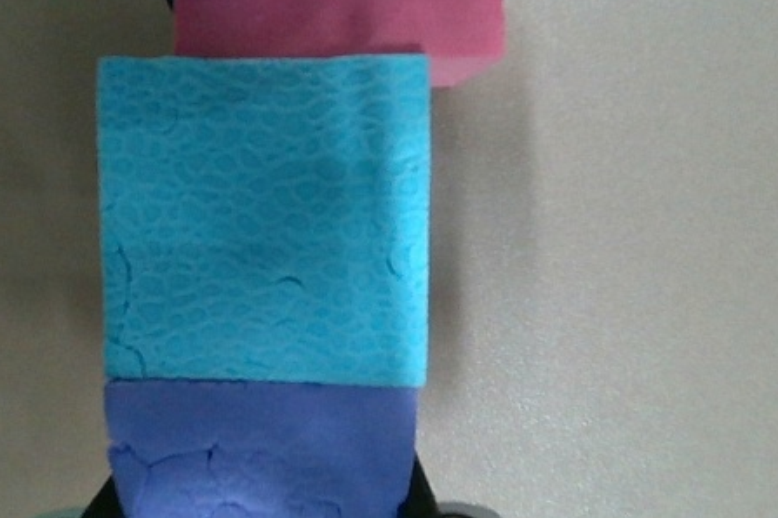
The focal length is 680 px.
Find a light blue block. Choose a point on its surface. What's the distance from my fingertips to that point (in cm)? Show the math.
Where the fingertips would meet: at (273, 464), depth: about 16.4 cm
Light blue block: at (265, 183), depth: about 11.7 cm
Ahead = object depth - fingertip depth = 11.7 - 16.4 = -4.7 cm
Right of the fingertips: about 0.2 cm
Down from the fingertips: about -6.6 cm
Distance = sqrt(ahead^2 + right^2 + down^2) = sqrt((-4.7)^2 + 0.2^2 + (-6.6)^2) = 8.1 cm
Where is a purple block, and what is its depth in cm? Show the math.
Pixel: (261, 487)
Edges: (124, 507), (397, 507)
Size in the image = 397 - 124 = 273 px
Real size: about 4.9 cm
Depth = focal length * real size / size in the image = 680 * 4.9 / 273 = 12.2 cm
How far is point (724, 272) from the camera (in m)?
0.173
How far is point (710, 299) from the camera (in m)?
0.173
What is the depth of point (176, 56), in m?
0.120
